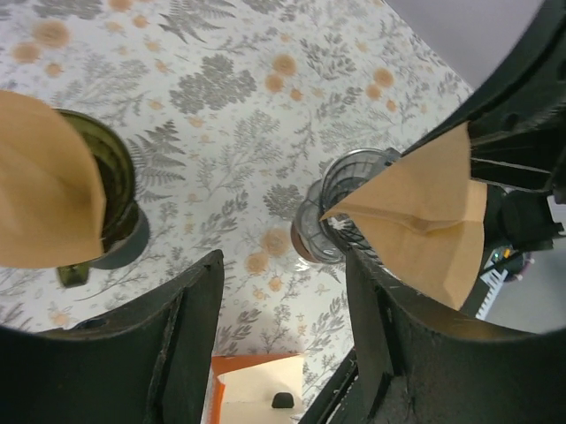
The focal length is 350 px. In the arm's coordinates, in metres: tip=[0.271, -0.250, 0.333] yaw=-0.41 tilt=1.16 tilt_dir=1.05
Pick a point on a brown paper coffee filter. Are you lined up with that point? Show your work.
Brown paper coffee filter: pixel (51, 190)
Where the gripper would land if it went straight down: (223, 296)
Offset right in the image ≈ -0.146 m
Offset up in the image ≈ 0.066 m
Image right, in the arm's axes = (cos(yaw), sin(yaw)) = (cos(-0.41), sin(-0.41)) = (0.917, -0.399)
Image up, in the arm's axes = (-sin(yaw), cos(yaw)) = (0.399, 0.917)
Move = offset right * image right + offset up * image up = -0.146 * (0.917, -0.399) + 0.066 * (0.399, 0.917) = (-0.108, 0.119) m
Target = tip + move = (0.271, -0.250) + (-0.108, 0.119) = (0.163, -0.131) m
Length of the move = sqrt((-0.108)^2 + 0.119^2) = 0.161 m
Lined up (within 0.02 m)? 0.161 >= 0.02, so no
